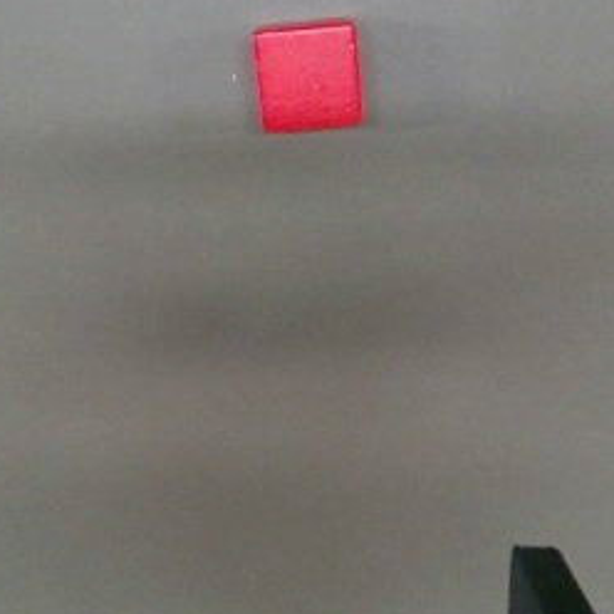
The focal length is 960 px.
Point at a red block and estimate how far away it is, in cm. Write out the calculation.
Location: (308, 63)
Edges: (303, 24), (313, 130)
Apparent span = √((313 - 303)² + (130 - 24)²) = 106 px
Real span ≈ 5.1 cm
Distance from the camera = focal length × real span / apparent span = 960 × 5.1 / 106 = 46.2 cm
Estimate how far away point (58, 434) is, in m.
0.56
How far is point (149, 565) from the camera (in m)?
0.58
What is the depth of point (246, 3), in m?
0.49
